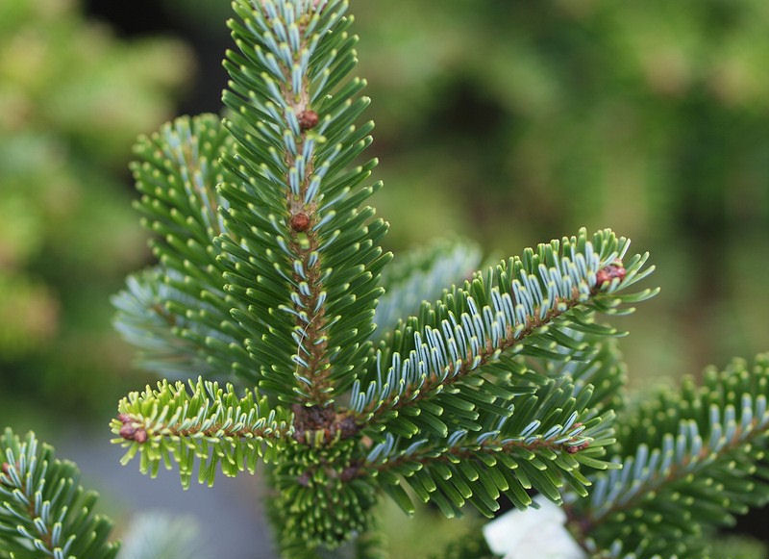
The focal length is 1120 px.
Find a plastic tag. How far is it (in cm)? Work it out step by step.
Position in the image: (533, 534)
Opposite edges: (483, 530), (573, 538)
Apparent size = √((573 − 483)² + (538 − 530)²) = 90 px
Physical size ≈ 2.2 cm
Depth = focal length × physical size ÷ apparent size = 1120 × 2.2 ÷ 90 = 27.4 cm
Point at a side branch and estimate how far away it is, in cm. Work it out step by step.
Position in the image: (200, 428)
Opposite edges: (111, 424), (290, 432)
Apparent size = √((290 − 111)² + (432 − 424)²) = 179 px
Physical size ≈ 3.6 cm
Depth = focal length × physical size ÷ apparent size = 1120 × 3.6 ÷ 179 = 22.5 cm
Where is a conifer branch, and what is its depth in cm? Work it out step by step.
Position in the image: (503, 320)
Opposite edges: (353, 395), (644, 257)
Apparent size = √((644 − 353)² + (395 − 257)²) = 322 px
Physical size ≈ 6.8 cm
Depth = focal length × physical size ÷ apparent size = 1120 × 6.8 ÷ 322 = 23.7 cm
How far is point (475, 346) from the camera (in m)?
0.24
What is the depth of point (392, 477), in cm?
25.3
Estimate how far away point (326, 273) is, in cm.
23.5
